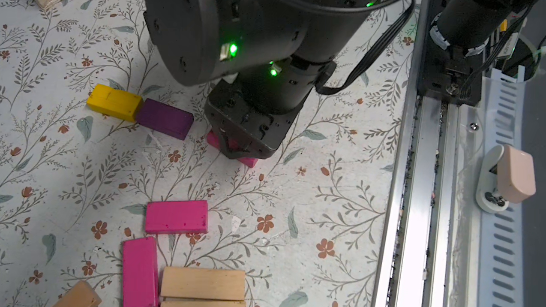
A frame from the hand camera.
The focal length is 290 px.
Could you tell me how long the magenta block @ (169, 217) is in the real world?
Answer: Roughly 2.4 inches.
I want to know how far the yellow block @ (115, 102) is from the camera.
Answer: Roughly 13.2 inches.
What's the as-the-crow-flies distance from the yellow block @ (115, 102) to the purple block @ (157, 117)?
Answer: Roughly 2.2 inches.
Given the magenta block @ (169, 217) and the purple block @ (157, 117), return the one farther from the camera.
Answer: The purple block.
